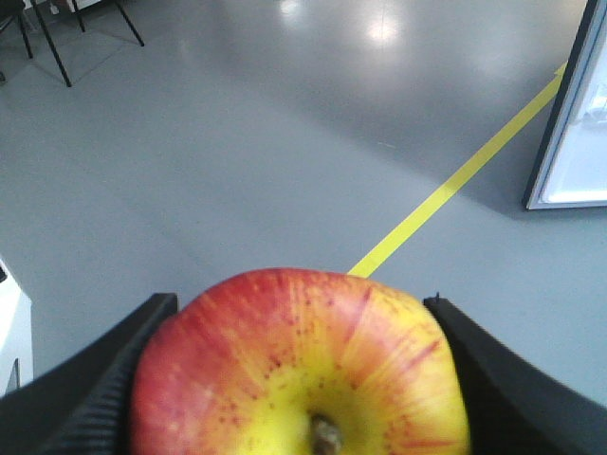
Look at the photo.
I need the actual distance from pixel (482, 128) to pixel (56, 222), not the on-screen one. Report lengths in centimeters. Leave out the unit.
161
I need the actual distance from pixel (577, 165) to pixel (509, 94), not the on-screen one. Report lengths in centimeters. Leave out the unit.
75
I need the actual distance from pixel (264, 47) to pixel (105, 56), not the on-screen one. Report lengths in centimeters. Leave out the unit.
87
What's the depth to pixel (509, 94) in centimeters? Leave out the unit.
194
